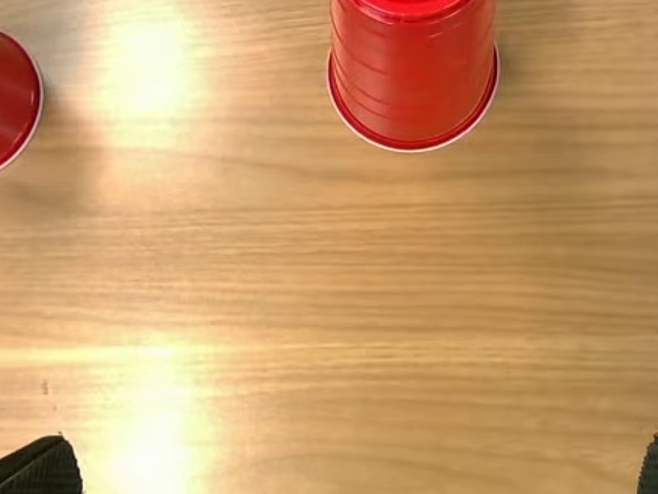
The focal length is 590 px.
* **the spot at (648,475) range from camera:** 8.9 centimetres.
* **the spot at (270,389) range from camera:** 32.0 centimetres.
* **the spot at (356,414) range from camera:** 31.2 centimetres.
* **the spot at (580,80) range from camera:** 31.7 centimetres.
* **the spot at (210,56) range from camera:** 34.9 centimetres.
